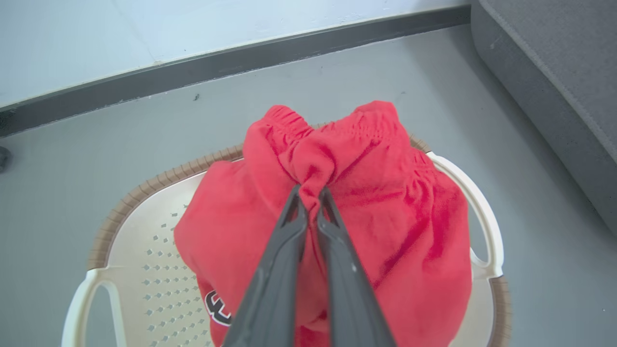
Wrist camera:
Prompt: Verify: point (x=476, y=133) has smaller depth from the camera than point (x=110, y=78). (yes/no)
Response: No.

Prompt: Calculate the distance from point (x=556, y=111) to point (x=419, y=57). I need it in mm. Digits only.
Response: 263

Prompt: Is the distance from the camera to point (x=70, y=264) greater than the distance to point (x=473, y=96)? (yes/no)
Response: No.

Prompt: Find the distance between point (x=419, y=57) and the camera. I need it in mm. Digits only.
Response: 481

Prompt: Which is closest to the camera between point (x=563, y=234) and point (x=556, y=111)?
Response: point (x=556, y=111)

